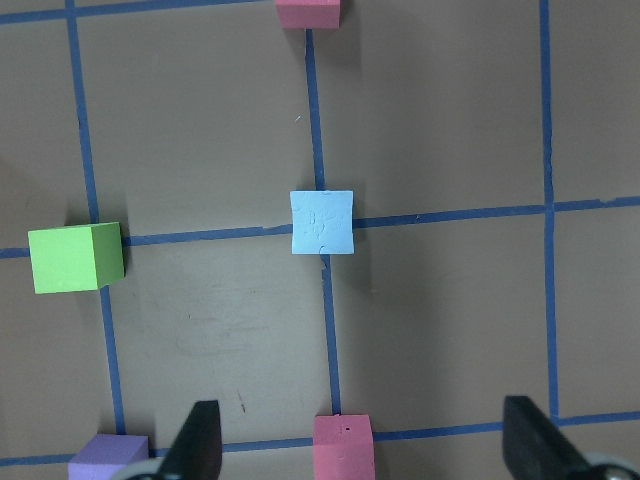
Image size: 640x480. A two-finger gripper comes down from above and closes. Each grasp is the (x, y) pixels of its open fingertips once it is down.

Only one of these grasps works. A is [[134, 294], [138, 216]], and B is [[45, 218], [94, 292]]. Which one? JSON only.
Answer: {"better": "B", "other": "misses"}

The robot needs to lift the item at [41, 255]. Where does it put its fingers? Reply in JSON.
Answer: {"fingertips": [[65, 212], [84, 296]]}

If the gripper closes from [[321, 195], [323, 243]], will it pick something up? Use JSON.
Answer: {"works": false, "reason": "too_narrow"}

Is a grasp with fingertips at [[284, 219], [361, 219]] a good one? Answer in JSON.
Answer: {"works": true}

